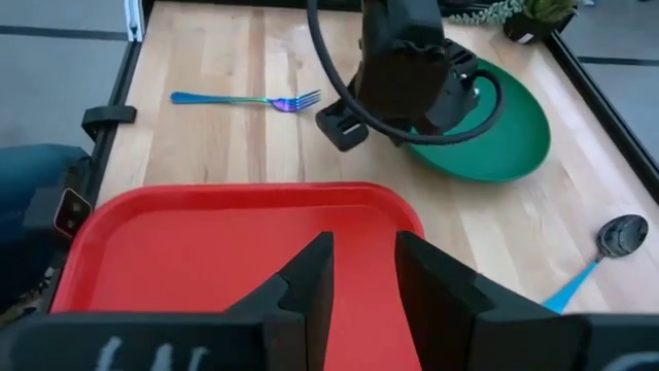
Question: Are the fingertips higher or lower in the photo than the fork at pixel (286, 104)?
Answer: The fingertips are lower in the photo.

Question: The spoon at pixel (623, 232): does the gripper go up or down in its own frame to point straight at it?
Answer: The gripper should go down.

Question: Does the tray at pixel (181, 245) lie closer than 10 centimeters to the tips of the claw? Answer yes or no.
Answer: no

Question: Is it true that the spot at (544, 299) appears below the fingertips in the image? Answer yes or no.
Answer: Yes.

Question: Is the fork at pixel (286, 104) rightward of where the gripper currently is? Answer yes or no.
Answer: no

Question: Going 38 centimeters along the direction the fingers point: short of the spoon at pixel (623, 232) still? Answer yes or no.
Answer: no

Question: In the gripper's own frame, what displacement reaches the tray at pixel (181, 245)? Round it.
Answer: You'd move 0.17 meters to the left, 0.12 meters down and 0.20 meters forward.

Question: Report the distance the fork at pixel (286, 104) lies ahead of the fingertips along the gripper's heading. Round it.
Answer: 0.38 meters or so.

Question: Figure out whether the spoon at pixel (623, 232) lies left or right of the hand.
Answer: Right, I think.

